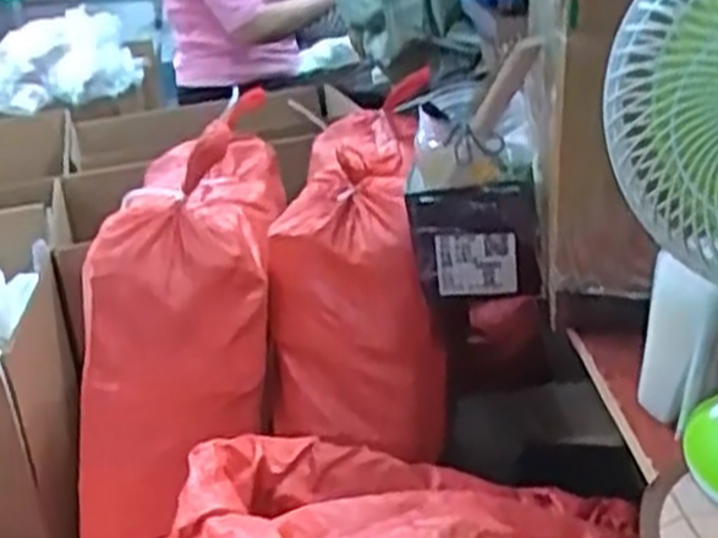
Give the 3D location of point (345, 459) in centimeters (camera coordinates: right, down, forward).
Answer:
(-1.3, 18.2, 93.7)

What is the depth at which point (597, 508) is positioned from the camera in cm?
89.7

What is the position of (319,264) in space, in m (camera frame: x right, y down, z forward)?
(-0.040, -0.004, 1.013)

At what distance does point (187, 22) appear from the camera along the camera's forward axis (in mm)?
1691

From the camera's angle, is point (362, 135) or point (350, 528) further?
point (362, 135)

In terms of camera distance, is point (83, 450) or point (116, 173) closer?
point (83, 450)

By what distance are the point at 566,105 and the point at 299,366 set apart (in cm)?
43.9

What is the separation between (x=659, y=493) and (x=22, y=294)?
1.020 metres

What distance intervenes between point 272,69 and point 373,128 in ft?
2.569

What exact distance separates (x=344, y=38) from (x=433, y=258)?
46.23 inches

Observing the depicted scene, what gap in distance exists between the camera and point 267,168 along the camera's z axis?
1182mm

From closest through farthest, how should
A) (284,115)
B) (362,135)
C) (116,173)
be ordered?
(362,135) → (284,115) → (116,173)

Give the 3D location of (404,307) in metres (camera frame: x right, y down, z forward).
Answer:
(0.045, 0.039, 0.980)

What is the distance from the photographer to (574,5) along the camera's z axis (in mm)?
676

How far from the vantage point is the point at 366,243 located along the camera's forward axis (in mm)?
998

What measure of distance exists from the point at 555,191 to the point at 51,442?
743 millimetres

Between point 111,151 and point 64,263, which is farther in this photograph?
point 111,151

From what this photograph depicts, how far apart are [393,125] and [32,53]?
1.423m

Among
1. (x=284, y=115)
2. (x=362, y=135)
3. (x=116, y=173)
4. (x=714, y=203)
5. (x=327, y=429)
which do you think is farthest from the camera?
(x=116, y=173)

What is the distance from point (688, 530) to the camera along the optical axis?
0.588 meters

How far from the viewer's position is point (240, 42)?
173.4 centimetres

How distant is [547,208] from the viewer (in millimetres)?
799

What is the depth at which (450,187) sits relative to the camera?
0.821 metres
